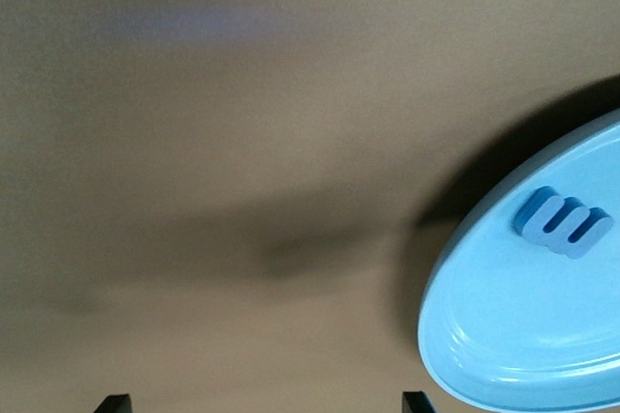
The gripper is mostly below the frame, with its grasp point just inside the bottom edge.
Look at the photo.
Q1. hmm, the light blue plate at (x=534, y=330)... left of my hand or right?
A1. right

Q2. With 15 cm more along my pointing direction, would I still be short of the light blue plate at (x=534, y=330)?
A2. no

